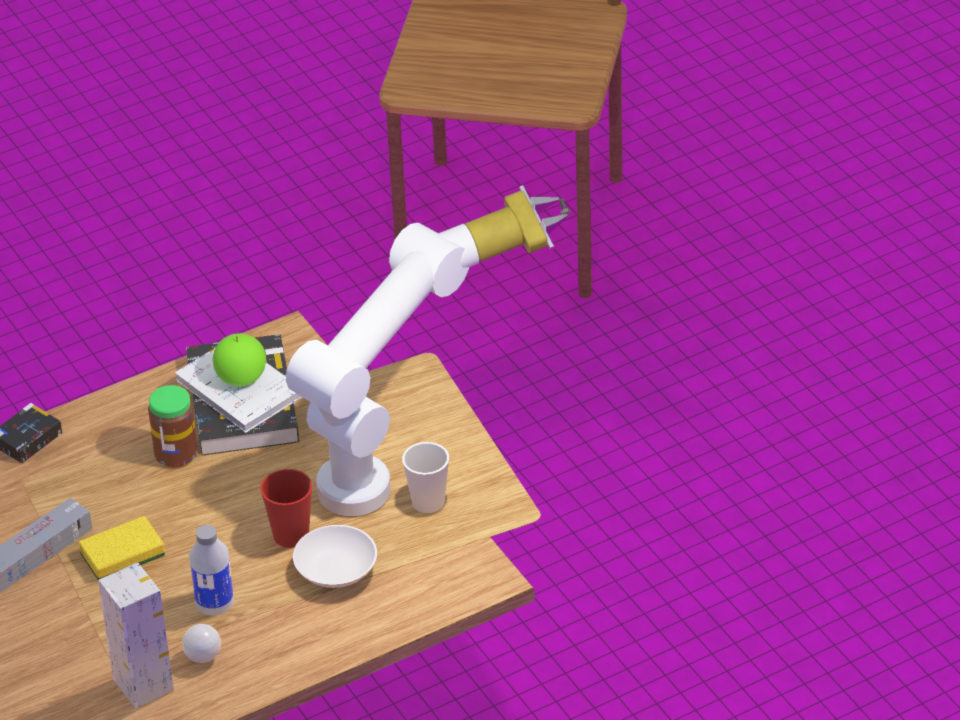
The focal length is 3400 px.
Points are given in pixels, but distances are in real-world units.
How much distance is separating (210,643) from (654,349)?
2.048 meters

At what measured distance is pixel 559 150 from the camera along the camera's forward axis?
7.305 meters

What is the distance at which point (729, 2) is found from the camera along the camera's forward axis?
768.6 centimetres

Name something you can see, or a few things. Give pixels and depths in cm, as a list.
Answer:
- cup (426, 475): 514.0 cm
- bottle (211, 573): 500.1 cm

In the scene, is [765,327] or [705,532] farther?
[765,327]

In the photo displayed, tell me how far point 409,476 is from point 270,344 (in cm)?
43.0

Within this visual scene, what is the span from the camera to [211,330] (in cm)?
690.4

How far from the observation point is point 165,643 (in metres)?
4.882

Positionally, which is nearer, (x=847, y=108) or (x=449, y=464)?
(x=449, y=464)

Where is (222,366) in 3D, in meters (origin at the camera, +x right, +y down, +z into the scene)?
(-0.402, 0.010, 5.319)

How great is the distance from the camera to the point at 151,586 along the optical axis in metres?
4.818

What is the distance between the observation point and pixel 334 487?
5.206m

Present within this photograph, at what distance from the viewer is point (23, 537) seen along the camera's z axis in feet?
16.868

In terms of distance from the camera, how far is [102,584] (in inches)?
189.93

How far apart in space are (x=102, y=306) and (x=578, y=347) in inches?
38.79

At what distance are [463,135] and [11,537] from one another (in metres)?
2.383

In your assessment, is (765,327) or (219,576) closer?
(219,576)

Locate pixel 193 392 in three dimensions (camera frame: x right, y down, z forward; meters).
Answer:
(-0.453, 0.051, 5.380)
